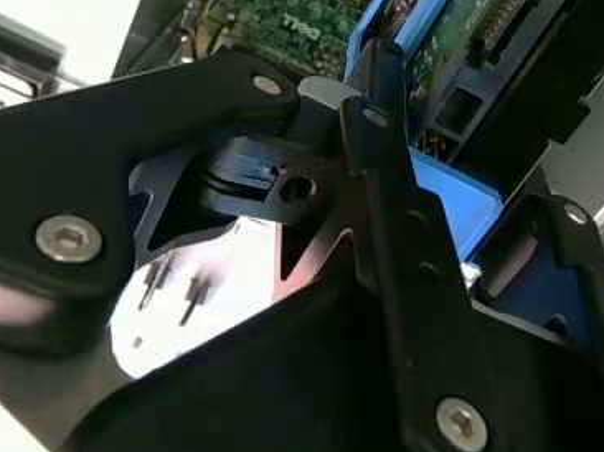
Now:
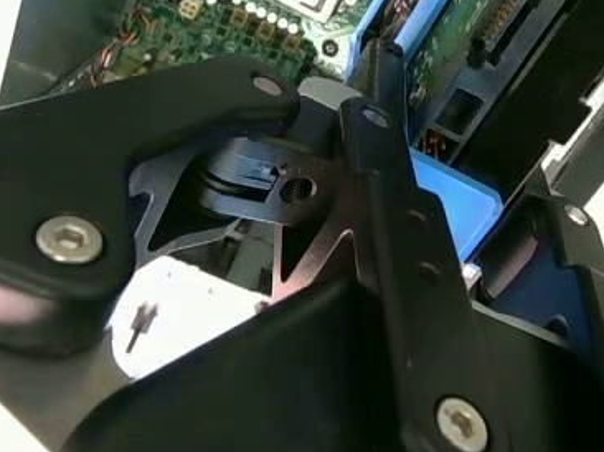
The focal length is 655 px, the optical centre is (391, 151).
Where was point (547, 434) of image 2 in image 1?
on the gripper
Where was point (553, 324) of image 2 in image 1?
on the gripper
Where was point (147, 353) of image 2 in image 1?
[199, 326]
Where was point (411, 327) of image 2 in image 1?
on the gripper
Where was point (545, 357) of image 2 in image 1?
on the gripper
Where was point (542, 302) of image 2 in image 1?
on the gripper
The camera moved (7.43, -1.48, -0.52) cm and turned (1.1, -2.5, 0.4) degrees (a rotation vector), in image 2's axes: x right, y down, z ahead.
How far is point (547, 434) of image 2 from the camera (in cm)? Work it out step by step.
Match in image 1: it moves with the camera, so can't triangulate
Depth ≈ 7.7 cm
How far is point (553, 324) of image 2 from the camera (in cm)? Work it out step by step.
Match in image 1: it moves with the camera, so can't triangulate
Depth ≈ 10.4 cm
